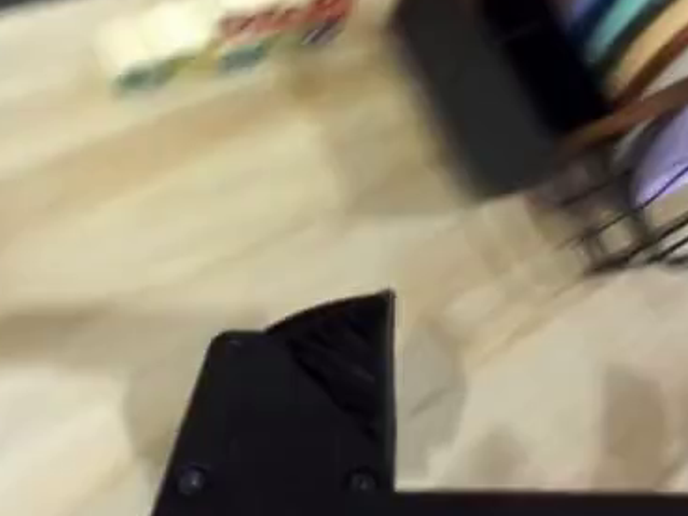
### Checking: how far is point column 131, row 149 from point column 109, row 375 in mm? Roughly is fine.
128 millimeters

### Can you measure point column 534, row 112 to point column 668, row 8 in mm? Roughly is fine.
122 millimeters

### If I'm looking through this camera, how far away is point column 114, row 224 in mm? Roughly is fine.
386 millimeters

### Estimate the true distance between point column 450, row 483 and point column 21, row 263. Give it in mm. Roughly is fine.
270 millimeters

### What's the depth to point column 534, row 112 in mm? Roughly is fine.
344 millimeters

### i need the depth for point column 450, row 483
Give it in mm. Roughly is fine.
407 millimeters

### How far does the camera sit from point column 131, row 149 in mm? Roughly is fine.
400 millimeters

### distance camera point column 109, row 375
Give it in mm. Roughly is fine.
366 millimeters

